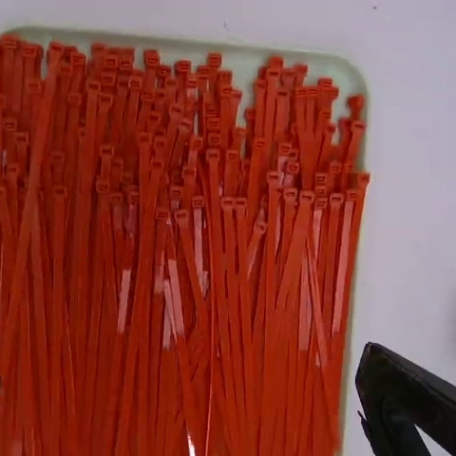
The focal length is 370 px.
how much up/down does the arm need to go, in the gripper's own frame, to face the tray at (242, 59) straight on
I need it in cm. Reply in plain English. Move 6.7 cm up.
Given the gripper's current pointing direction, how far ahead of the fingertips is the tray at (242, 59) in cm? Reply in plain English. About 21.2 cm, forward only.
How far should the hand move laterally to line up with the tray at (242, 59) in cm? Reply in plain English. Looks like 4.7 cm right.
